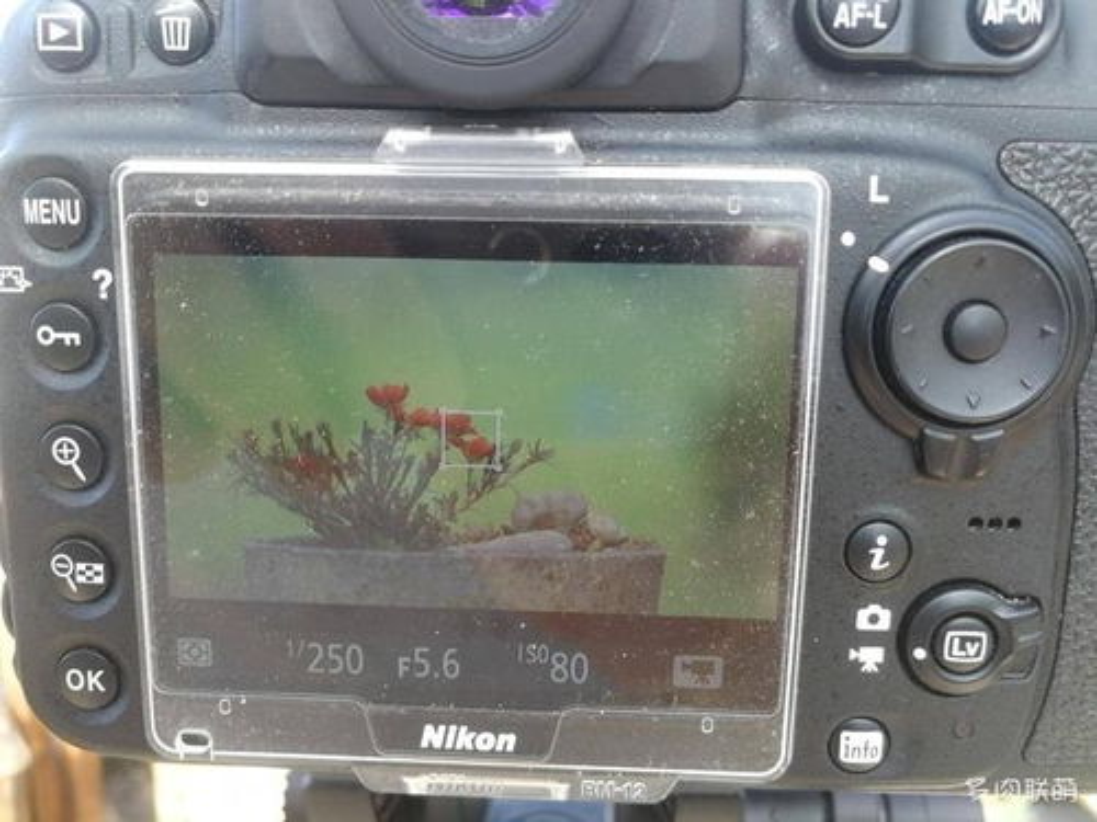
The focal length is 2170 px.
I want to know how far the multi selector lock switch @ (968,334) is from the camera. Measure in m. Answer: Its depth is about 0.218 m.
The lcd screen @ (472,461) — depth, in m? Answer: Roughly 0.223 m from the viewpoint.
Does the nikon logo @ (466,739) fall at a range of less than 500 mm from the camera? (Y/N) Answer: Y
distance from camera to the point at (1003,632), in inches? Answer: The point at (1003,632) sits about 8.9 in away.
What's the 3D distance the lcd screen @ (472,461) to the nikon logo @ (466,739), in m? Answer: Around 0.031 m.
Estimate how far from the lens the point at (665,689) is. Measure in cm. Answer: Somewhere near 22.8 cm.
